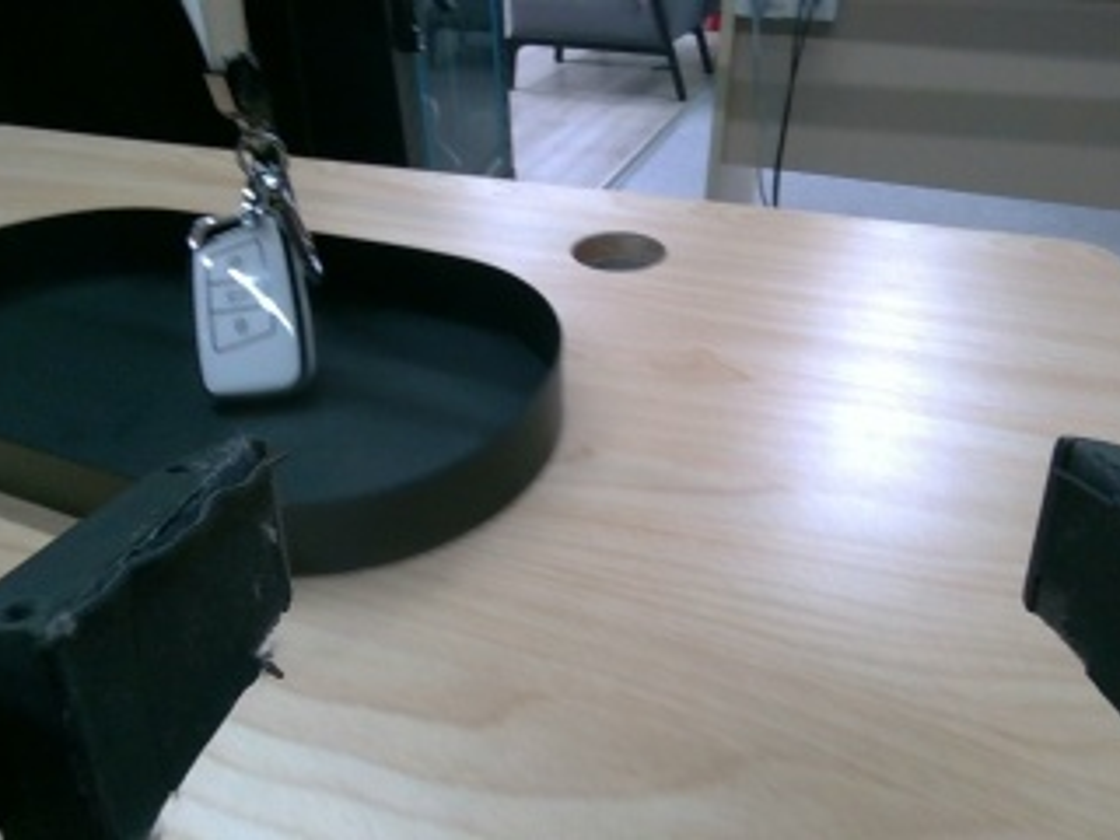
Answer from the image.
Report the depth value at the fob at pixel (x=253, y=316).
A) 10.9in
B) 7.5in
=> A) 10.9in
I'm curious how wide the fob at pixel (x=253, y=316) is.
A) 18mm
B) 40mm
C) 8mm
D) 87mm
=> B) 40mm
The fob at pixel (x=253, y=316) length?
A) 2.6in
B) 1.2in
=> A) 2.6in
